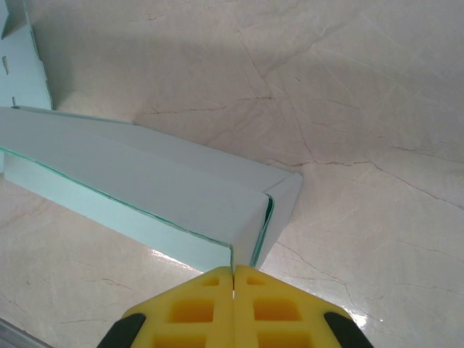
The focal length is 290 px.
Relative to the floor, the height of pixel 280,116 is 0.000 metres.
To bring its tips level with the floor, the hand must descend 0.124 metres.
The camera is 0.211 metres above the floor.
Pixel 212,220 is 0.126 metres above the floor.
